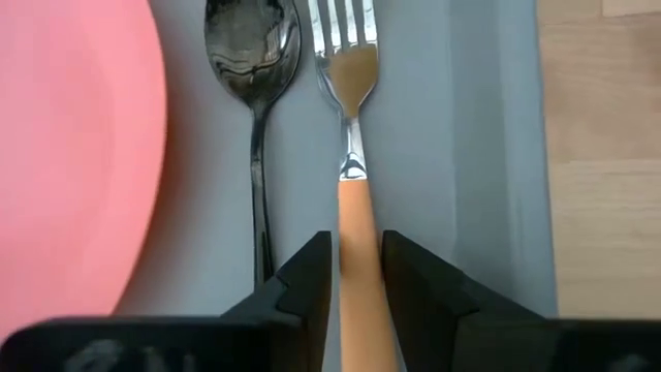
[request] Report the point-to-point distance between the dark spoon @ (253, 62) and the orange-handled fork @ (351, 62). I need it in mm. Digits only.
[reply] 38
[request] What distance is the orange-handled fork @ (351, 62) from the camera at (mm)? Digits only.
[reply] 122
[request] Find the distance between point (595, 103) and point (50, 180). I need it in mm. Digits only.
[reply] 223
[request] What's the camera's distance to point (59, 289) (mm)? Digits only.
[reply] 137
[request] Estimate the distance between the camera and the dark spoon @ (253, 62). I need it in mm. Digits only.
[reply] 128
